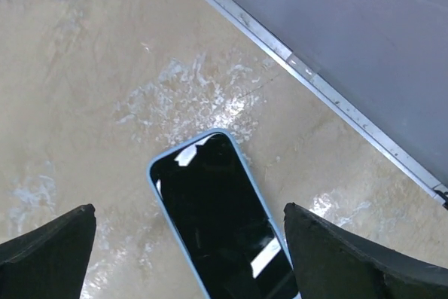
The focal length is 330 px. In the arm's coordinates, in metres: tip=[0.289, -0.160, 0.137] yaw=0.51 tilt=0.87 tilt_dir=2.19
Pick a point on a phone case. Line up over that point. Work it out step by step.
Phone case: pixel (214, 129)
Going straight down, the gripper lands at: (205, 212)
Error right in the picture ≈ 0.007 m
Error up in the picture ≈ 0.064 m
Picture right, in the arm's axes = (cos(yaw), sin(yaw)) = (cos(0.51), sin(0.51)) = (0.873, 0.488)
Picture up, in the arm's axes = (-sin(yaw), cos(yaw)) = (-0.488, 0.873)
Move = error right × picture right + error up × picture up = 0.007 × (0.873, 0.488) + 0.064 × (-0.488, 0.873) = (-0.025, 0.059) m
New position = tip + move = (0.289, -0.160) + (-0.025, 0.059) = (0.264, -0.101) m
Distance to move = √((-0.025)² + 0.059²) = 0.064 m
Lined up before the move (within 0.02 m)? 0.064 ≥ 0.02, so no
